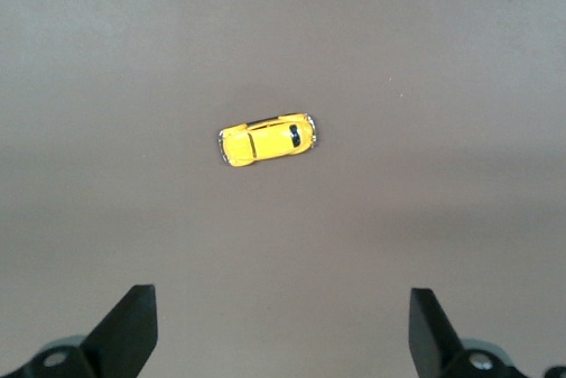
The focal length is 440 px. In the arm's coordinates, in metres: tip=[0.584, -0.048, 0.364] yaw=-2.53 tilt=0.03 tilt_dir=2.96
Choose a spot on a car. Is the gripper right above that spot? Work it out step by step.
Car: pixel (286, 135)
Spot straight below the gripper: (296, 152)
Offset right in the picture ≈ -0.011 m
Offset up in the picture ≈ 0.020 m
Picture right, in the arm's axes = (cos(yaw), sin(yaw)) = (cos(-2.53), sin(-2.53)) = (-0.819, -0.574)
Picture up, in the arm's axes = (-sin(yaw), cos(yaw)) = (0.574, -0.819)
Move = offset right × picture right + offset up × picture up = -0.011 × (-0.819, -0.574) + 0.020 × (0.574, -0.819) = (0.020, -0.010) m
Goal = tip + move = (0.584, -0.048) + (0.020, -0.010) = (0.604, -0.058) m
Distance to move = √(0.020² + (-0.010)²) = 0.022 m
Lined up (within 0.02 m)? 0.022 ≥ 0.02, so no
